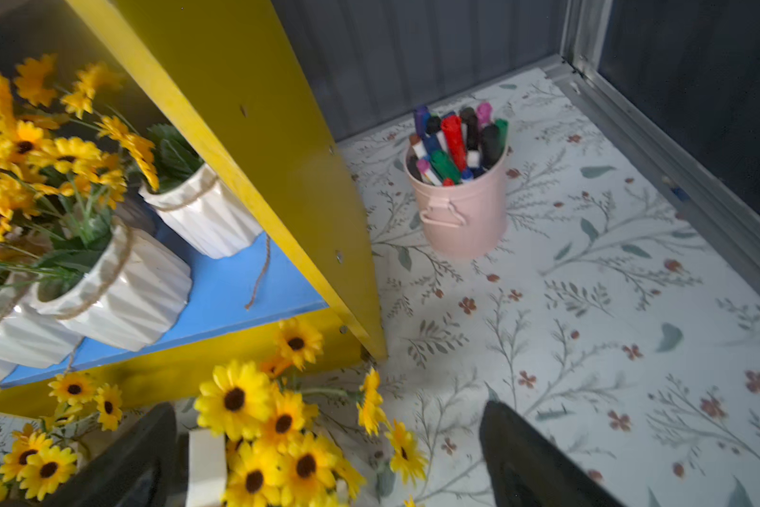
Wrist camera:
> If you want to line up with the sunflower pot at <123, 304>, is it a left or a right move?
Left.
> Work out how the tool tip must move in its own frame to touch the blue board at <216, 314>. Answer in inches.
Left by 4.1 inches; down by 3.5 inches; forward by 6.2 inches.
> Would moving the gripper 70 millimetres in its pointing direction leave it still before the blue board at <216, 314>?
Yes.
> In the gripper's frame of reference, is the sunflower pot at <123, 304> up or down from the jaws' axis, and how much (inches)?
Down by 2.6 inches.
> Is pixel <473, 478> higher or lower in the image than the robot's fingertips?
Lower.
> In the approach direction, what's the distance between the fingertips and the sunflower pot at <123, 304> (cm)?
~13.9 centimetres.
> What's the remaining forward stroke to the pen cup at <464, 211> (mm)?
~225 millimetres.
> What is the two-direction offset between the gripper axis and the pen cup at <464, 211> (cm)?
Right by 12.1 centimetres; down by 2.7 centimetres.
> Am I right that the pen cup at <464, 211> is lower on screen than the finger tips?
No.
